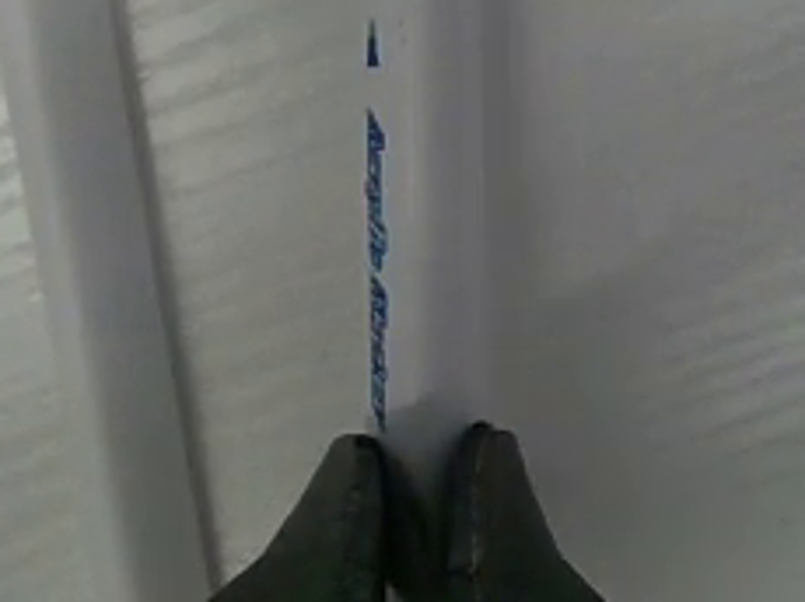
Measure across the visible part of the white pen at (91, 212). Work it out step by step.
Real span ≈ 1.4 cm
Edges: (30, 223), (147, 203)
Span in the image = √((147 − 30)² + (223 − 203)²) = 119 px
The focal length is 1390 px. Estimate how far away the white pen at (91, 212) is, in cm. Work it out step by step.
Depth = focal length × real span ÷ span in the image = 1390 × 1.4 ÷ 119 = 16.4 cm
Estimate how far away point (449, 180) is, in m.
0.14
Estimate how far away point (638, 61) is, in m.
0.15
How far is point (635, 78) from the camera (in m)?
0.15
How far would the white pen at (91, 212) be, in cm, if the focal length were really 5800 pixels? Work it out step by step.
Depth = focal length × real span ÷ span in the image = 5800 × 1.4 ÷ 119 = 68.2 cm
